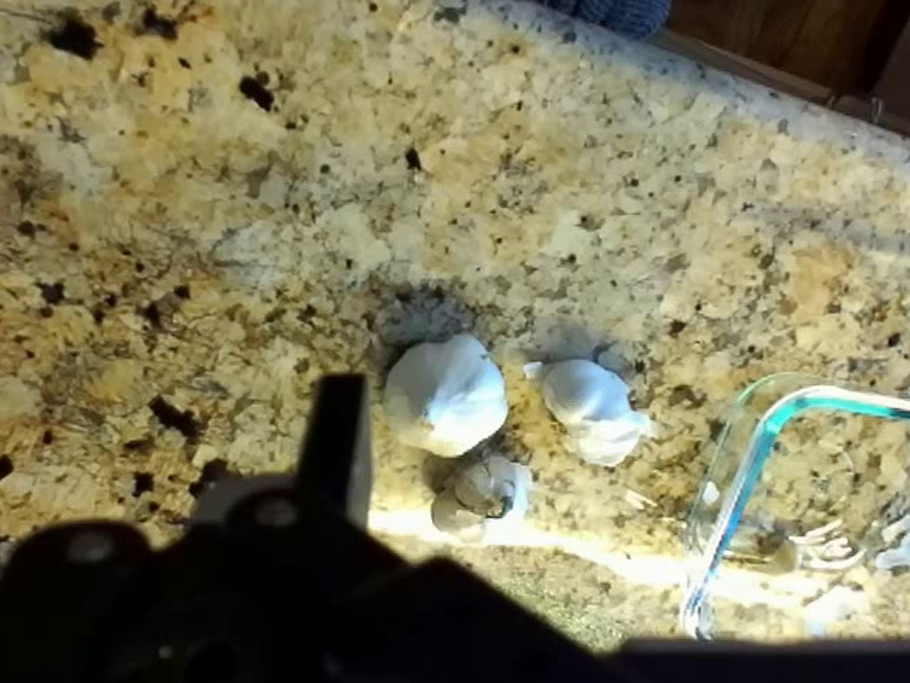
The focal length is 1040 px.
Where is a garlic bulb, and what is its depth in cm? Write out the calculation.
Location: (447, 387)
Endpoints: (392, 430), (493, 364)
Span in the image = sqrt((493 - 392)^2 + (430 - 364)^2) = 121 px
Physical span: about 6.0 cm
Depth = focal length * physical span / span in the image = 1040 * 6.0 / 121 = 51.6 cm
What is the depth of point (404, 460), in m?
0.560
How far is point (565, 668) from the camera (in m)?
0.085
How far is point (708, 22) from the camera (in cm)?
149.9
